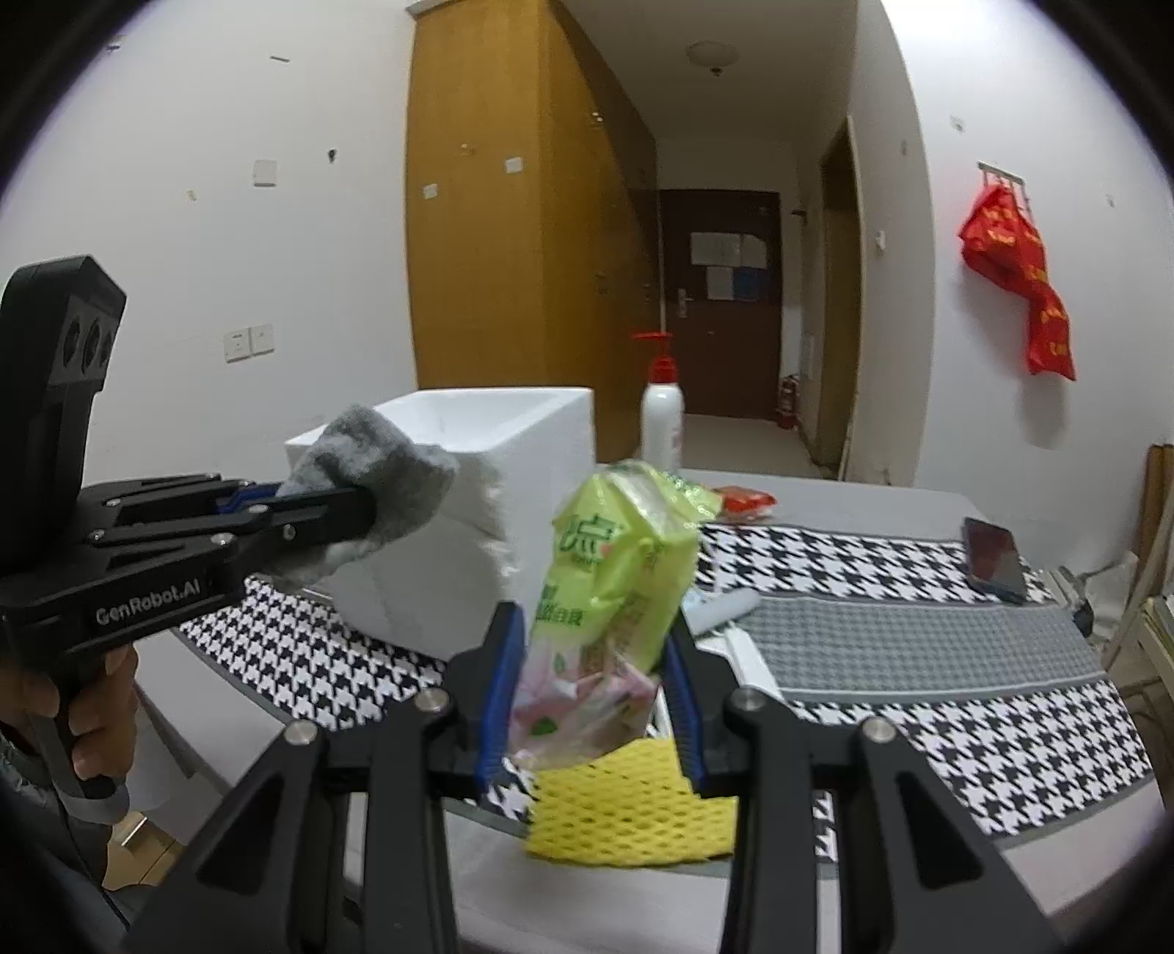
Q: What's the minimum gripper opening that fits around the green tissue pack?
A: 1.2 inches
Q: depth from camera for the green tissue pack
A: 3.7 inches
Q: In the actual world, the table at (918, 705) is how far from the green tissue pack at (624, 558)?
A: 11.0 inches
